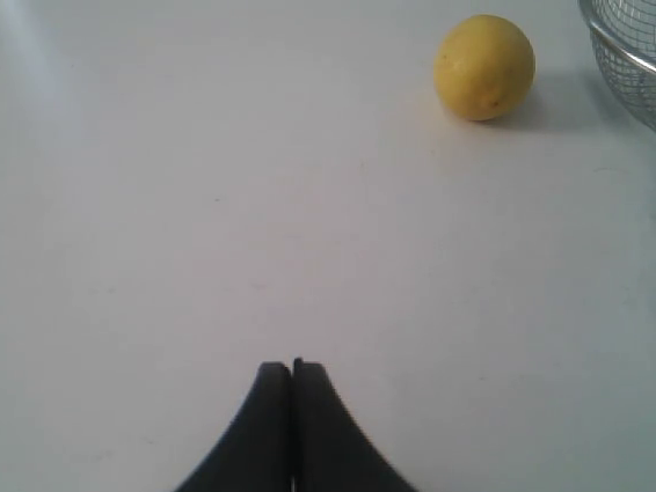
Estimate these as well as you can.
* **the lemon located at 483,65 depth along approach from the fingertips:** 23.0 cm
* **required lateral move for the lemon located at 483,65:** right
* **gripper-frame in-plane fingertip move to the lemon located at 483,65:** 10.8 cm right / 5.7 cm up
